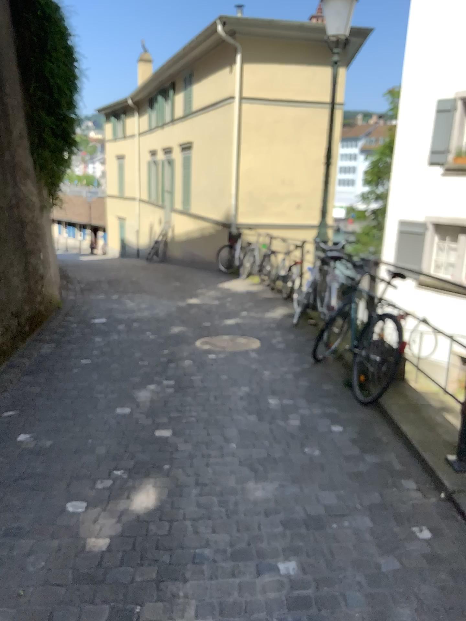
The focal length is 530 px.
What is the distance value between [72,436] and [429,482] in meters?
2.11

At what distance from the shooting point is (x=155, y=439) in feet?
10.7

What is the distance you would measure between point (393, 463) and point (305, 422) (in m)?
0.74

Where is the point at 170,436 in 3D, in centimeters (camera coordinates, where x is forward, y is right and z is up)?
(331, -40, -81)

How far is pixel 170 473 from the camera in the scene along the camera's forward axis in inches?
112

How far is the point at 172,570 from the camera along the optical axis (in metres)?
2.07

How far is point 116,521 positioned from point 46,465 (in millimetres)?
747

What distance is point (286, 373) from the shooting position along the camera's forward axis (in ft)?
15.2

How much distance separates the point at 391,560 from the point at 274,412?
166 centimetres

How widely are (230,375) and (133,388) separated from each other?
849 mm

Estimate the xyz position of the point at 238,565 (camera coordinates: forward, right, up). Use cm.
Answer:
(210, 2, -103)

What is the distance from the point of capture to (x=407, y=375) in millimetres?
4262

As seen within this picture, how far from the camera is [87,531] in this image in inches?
91.4

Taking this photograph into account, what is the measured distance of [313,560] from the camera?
2121 millimetres

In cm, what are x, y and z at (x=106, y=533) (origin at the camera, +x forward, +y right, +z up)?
(230, -56, -99)

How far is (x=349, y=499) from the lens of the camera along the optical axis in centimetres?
256

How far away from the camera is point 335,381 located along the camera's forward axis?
4441mm
